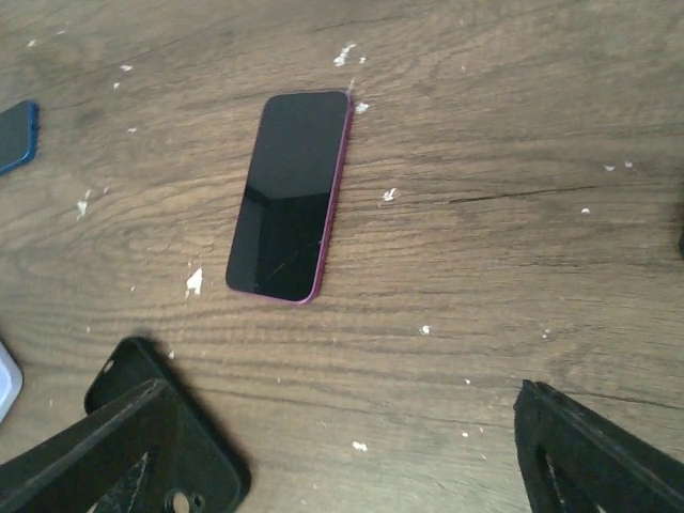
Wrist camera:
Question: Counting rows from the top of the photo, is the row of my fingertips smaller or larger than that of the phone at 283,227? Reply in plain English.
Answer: The row number is larger for the fingertips.

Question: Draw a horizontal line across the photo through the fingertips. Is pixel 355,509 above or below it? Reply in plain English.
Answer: Pixel 355,509 appears below the fingertips in the photo.

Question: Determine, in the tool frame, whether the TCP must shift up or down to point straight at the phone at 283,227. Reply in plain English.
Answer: In the end effector's frame, the vertical direction toward the phone at 283,227 is down.

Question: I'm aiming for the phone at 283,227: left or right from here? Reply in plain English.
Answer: Aligning the TCP with the phone at 283,227 requires a shift to the left.

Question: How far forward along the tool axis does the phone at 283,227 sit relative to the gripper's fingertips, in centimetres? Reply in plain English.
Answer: The gripper's remaining advance to be level with the phone at 283,227 is 19.0 cm.

